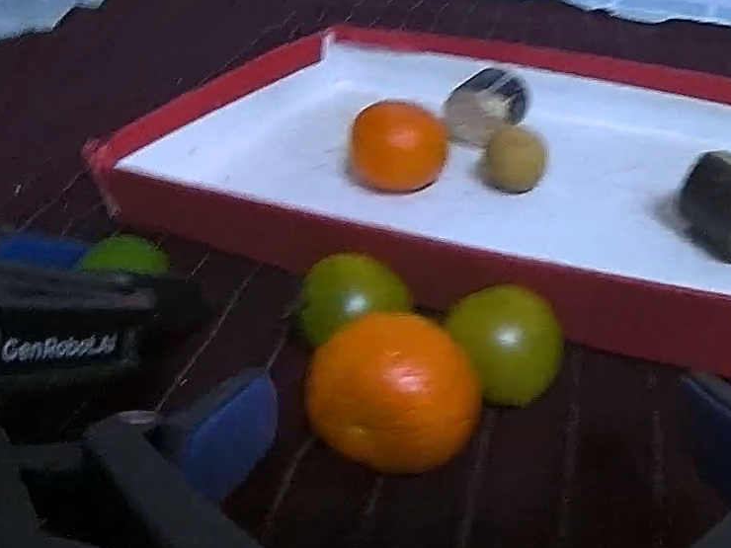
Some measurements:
**Size comparison in the real world: which is bigger, the large orange at [389, 390] or the mottled brown-yellow fruit at [515, 154]?**
large orange

**Destination is the large orange at [389, 390]. Moving the mottled brown-yellow fruit at [515, 154] there: closer to the camera or farther from the camera?**
closer

**Moving the large orange at [389, 390] toward the mottled brown-yellow fruit at [515, 154]: up or down, as seen in the picture?**
up

**Which horizontal direction does the large orange at [389, 390] take toward the mottled brown-yellow fruit at [515, 154] in this image, right or left?**
right

